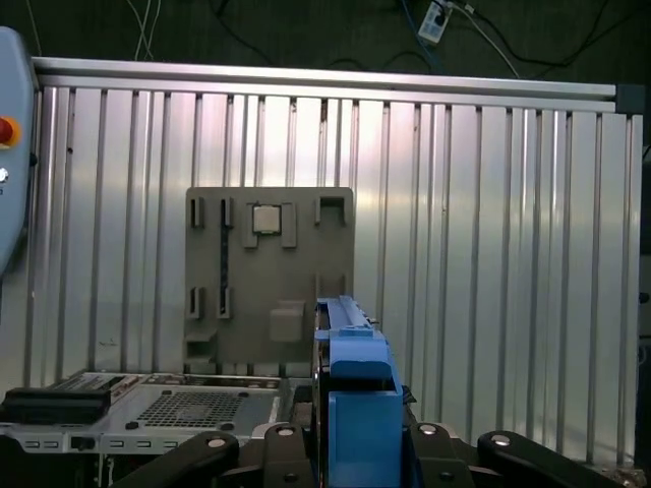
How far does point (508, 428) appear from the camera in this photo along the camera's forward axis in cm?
51.3

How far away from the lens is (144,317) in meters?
0.50

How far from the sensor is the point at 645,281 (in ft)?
1.76

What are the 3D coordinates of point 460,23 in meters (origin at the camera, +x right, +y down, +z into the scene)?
(0.472, -0.774, 1.375)

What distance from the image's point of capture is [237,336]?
0.50m

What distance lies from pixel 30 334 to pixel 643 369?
79.5 centimetres

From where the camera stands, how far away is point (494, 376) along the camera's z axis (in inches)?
20.21

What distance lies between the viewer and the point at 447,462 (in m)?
0.10

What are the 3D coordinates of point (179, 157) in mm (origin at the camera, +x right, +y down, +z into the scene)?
(-182, -116, 510)

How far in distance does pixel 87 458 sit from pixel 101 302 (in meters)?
0.18

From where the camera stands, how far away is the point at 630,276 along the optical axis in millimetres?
520

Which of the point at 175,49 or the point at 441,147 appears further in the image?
the point at 175,49

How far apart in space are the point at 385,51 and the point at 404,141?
1004 millimetres

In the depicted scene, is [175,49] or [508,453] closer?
[508,453]

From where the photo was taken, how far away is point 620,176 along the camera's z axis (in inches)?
20.61

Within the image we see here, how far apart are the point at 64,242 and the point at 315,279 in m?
0.32

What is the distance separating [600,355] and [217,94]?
599 mm

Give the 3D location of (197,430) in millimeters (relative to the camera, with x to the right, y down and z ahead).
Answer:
(-107, 155, 342)

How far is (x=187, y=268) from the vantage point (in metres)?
0.50

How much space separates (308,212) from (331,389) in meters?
0.39

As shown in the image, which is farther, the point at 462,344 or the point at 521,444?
the point at 462,344

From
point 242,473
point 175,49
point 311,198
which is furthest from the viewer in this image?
point 175,49

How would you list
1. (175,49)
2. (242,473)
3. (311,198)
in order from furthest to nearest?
1. (175,49)
2. (311,198)
3. (242,473)
